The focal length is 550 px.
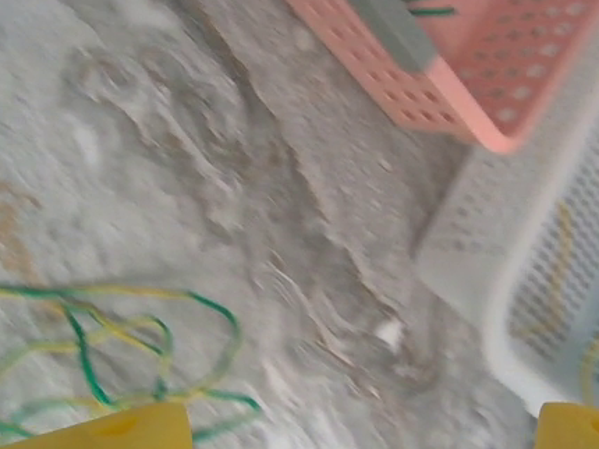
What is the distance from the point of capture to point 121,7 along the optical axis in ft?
0.781

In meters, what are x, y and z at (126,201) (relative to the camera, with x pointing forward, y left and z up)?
(0.250, 0.076, 0.010)

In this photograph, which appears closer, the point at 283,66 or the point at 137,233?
the point at 137,233

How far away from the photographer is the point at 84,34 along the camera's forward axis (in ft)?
0.763

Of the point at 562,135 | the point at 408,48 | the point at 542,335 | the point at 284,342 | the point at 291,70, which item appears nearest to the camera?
the point at 408,48

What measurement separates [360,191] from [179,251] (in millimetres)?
106

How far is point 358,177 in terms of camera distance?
1.007ft

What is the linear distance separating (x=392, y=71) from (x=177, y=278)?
0.464ft

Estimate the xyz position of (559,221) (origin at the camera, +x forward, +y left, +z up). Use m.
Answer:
(0.391, -0.194, 0.003)

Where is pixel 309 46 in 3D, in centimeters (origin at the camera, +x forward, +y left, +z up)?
(28.1, -0.6, 9.1)

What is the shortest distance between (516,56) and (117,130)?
0.203 meters

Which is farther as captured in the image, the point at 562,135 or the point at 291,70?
the point at 291,70

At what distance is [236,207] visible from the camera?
0.902 ft

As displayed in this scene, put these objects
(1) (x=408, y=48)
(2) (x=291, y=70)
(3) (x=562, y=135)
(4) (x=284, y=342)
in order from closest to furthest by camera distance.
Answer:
1. (1) (x=408, y=48)
2. (3) (x=562, y=135)
3. (2) (x=291, y=70)
4. (4) (x=284, y=342)

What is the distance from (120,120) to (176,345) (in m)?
0.108

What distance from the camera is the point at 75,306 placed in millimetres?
246

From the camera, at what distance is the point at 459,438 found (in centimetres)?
37.9

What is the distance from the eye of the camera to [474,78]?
296 mm

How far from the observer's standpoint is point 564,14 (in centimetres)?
27.4

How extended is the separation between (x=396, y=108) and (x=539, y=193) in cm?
9.5

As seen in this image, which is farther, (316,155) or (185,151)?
(316,155)

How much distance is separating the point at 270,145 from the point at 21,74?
110mm

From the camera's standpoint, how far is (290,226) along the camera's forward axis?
291 millimetres
